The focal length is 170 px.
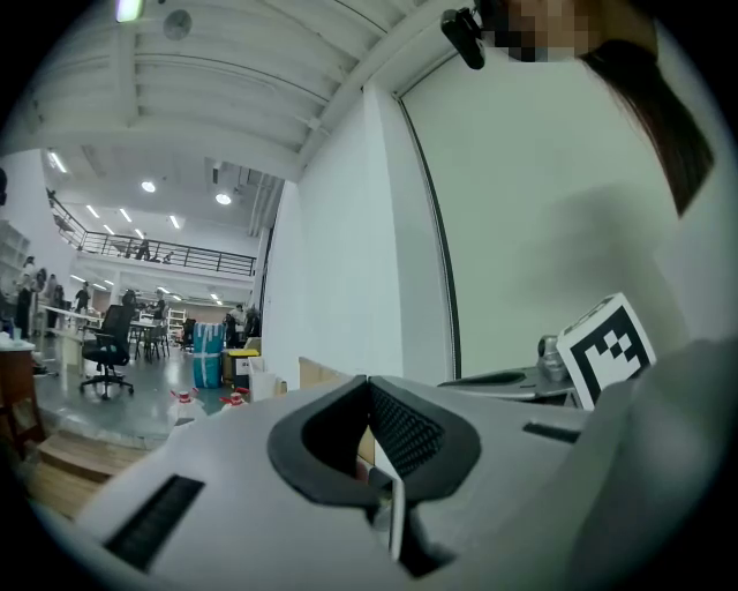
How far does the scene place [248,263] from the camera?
5.34m

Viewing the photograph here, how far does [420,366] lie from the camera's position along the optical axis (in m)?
0.39

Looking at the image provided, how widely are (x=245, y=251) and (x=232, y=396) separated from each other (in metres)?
5.95

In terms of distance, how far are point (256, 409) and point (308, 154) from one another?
2.04 metres

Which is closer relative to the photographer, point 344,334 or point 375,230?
point 375,230

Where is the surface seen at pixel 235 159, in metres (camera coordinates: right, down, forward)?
(-1.252, -1.268, 1.174)

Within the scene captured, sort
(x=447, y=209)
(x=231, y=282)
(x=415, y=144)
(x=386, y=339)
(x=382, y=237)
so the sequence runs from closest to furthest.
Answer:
(x=386, y=339) < (x=382, y=237) < (x=447, y=209) < (x=415, y=144) < (x=231, y=282)

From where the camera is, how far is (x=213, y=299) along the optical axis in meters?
4.41

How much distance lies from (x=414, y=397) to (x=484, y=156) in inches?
29.62

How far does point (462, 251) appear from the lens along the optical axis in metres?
0.50

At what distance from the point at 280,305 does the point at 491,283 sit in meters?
1.40

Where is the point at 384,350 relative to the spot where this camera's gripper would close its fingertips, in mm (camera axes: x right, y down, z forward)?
(33, 83, 286)

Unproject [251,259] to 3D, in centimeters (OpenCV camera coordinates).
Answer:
(-407.8, -118.8, 544.6)

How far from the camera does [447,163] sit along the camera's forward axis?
0.56m

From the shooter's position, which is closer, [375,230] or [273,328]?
[375,230]

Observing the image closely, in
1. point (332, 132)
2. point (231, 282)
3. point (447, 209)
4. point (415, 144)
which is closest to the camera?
point (447, 209)

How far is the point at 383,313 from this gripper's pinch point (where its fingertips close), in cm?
30.8

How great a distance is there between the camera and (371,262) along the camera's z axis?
476 millimetres

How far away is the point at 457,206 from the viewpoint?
0.53 meters

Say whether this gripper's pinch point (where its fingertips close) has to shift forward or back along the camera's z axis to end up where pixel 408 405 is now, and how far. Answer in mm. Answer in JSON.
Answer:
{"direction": "back", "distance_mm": 38}

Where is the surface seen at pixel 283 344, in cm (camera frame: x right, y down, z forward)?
(-62.7, 38.8, 119.4)

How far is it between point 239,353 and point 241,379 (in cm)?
35.6

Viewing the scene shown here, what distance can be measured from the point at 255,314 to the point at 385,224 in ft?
14.76

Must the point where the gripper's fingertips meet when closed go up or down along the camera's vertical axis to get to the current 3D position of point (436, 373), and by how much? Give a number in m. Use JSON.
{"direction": "down", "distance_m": 0.165}

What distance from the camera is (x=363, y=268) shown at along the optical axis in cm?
53.6

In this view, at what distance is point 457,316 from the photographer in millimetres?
495

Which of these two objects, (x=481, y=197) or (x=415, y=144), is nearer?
(x=481, y=197)
